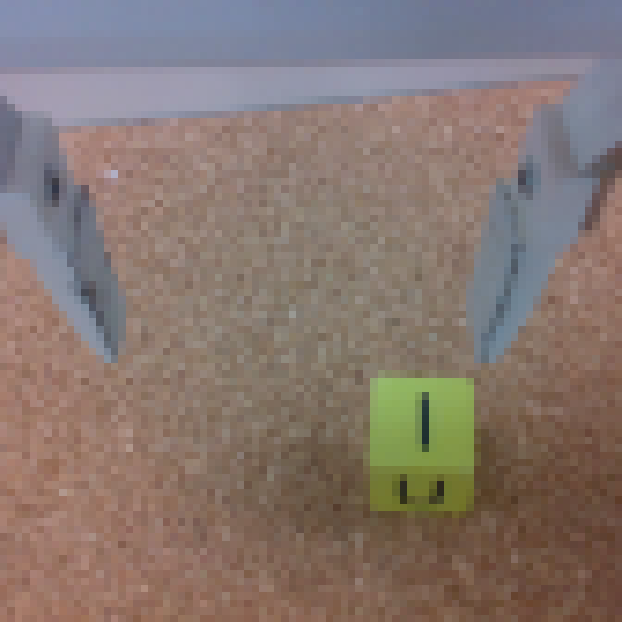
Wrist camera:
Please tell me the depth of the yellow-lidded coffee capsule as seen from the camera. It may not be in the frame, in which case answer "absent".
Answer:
absent
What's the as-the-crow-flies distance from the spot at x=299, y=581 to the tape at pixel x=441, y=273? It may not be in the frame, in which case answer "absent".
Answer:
absent
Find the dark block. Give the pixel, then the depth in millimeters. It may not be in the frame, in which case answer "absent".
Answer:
absent
